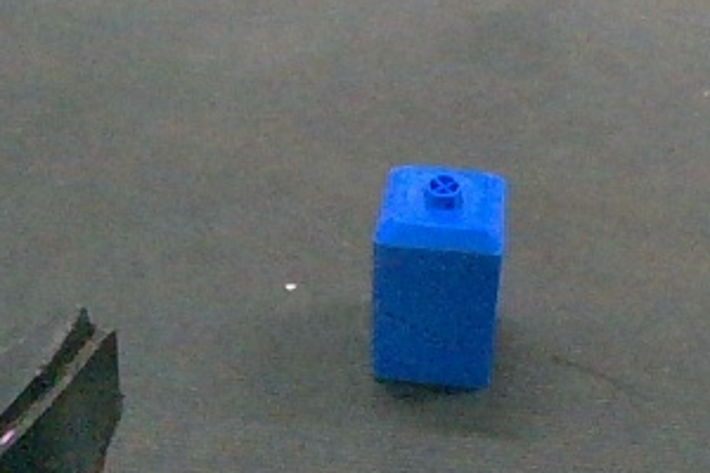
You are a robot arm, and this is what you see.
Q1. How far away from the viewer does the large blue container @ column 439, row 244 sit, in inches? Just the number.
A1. 12.8

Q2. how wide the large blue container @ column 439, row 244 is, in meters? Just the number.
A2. 0.043

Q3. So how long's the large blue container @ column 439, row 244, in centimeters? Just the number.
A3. 8.2

